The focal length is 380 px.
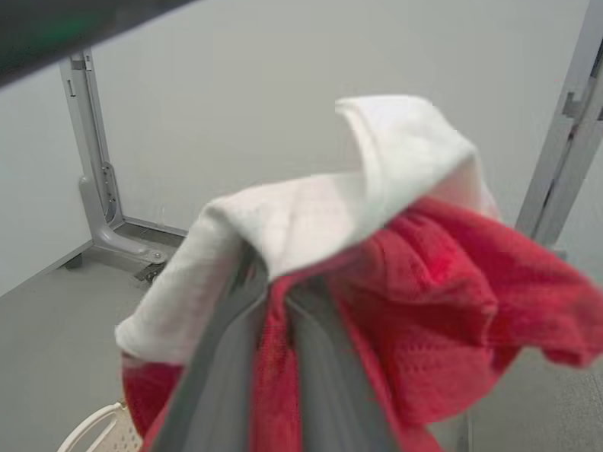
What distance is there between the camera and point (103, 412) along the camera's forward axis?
441mm

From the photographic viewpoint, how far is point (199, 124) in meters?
0.816

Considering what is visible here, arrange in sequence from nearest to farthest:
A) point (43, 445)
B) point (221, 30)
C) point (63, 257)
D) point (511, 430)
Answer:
1. point (511, 430)
2. point (43, 445)
3. point (221, 30)
4. point (63, 257)

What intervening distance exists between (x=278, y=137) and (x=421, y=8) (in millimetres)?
339

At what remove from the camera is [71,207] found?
0.813m

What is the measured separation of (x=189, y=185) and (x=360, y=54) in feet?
1.622

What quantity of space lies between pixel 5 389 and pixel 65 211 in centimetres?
37.6

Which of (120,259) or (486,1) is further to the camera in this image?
(120,259)

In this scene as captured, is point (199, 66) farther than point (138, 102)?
No

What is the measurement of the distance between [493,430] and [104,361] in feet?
2.116

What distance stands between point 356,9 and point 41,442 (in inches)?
34.47

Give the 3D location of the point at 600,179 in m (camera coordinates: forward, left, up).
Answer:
(0.646, -0.485, 0.077)

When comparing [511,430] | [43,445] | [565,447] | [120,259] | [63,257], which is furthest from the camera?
[120,259]

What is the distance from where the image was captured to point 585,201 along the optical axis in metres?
0.667

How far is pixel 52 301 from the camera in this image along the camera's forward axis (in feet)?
2.689

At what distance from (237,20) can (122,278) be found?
659 millimetres

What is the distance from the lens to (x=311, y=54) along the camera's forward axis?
2.242ft

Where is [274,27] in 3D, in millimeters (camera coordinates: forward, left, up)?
(679, 50, 371)

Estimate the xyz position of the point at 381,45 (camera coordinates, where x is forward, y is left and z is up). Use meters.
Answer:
(0.645, -0.138, 0.312)

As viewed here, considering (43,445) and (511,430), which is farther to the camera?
(43,445)

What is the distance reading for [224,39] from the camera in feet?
2.339

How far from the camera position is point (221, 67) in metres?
0.742

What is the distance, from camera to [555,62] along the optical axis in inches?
23.31
